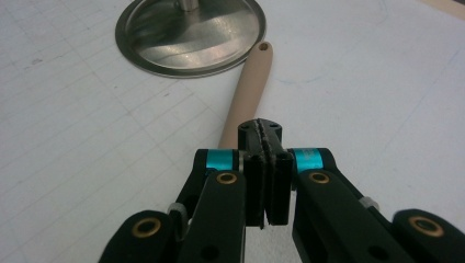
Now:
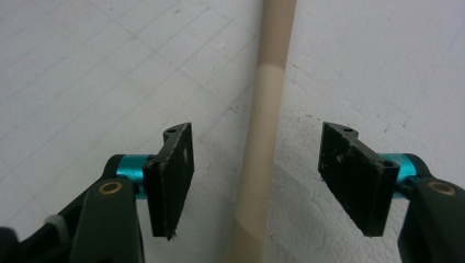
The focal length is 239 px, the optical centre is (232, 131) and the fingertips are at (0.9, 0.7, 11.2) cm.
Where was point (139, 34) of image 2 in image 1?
[133, 111]
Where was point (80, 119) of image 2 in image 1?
[72, 181]
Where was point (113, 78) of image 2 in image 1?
[105, 147]
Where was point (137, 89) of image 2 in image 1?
[122, 159]
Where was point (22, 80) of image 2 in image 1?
[34, 142]
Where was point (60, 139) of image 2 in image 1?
[52, 197]
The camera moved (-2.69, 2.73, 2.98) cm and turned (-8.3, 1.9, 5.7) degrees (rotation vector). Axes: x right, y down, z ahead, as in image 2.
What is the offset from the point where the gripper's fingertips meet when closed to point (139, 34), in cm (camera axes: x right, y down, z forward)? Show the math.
Match in image 1: (133, 111)
Lens distortion: small
Without the rotation = (133, 111) rotated by (8.3, -1.9, -5.7) degrees = (118, 86)
Parallax in y = 86 - 34 = 52 px
Pixels from centre = 86 - 131 = -45 px
Depth = (focal length × move down - pixels from centre × move ahead) / parallax = (239 × 2.73 - (-45) × 2.98) / 52 = (652.47 - (-134.1)) / 52 = 786.57 / 52 = 15.1 cm
Right of the camera = (x - centre x) × depth / focal length = (139 - 232) × 15.1 / 239 = -5.9 cm
Down from the camera = (y - centre y) × depth / focal length = (34 - 131) × 15.1 / 239 = -6.1 cm
From the fingertips = (right, down, depth) - fingertips = (-5.9, -6.1, 15.1) - (0.9, 0.7, 11.2) = (-6.8, -6.8, 3.9) cm
Between the fingers? no
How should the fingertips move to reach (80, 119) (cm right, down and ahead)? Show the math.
Match in image 1: (72, 181)
Lens distortion: small
Without the rotation = (72, 181) rotated by (8.3, -1.9, -5.7) degrees = (68, 162)
Parallax in y = 162 - 119 = 43 px
Pixels from centre = 162 - 131 = 31 px
Depth = (focal length × move down - pixels from centre × move ahead) / parallax = (239 × 2.73 - 31 × 2.98) / 43 = (652.47 - 92.38) / 43 = 560.09 / 43 = 13.0 cm
Right of the camera = (x - centre x) × depth / focal length = (80 - 232) × 13.0 / 239 = -8.3 cm
Down from the camera = (y - centre y) × depth / focal length = (119 - 131) × 13.0 / 239 = -0.7 cm
From the fingertips = (right, down, depth) - fingertips = (-8.3, -0.7, 13.0) - (0.9, 0.7, 11.2) = (-9.2, -1.4, 1.8) cm
Between the fingers? no
